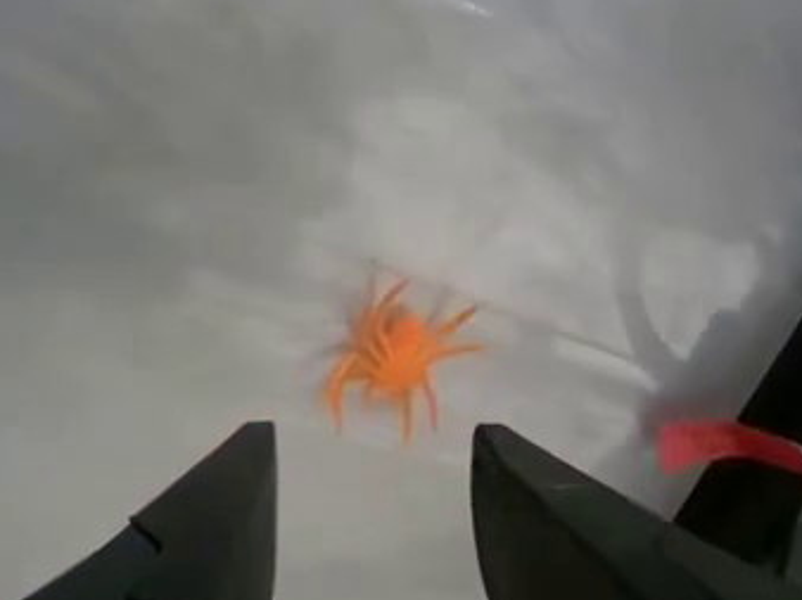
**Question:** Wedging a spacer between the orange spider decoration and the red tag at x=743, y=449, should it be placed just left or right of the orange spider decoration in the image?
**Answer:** right

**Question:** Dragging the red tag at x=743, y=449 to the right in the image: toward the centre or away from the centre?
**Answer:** away from the centre

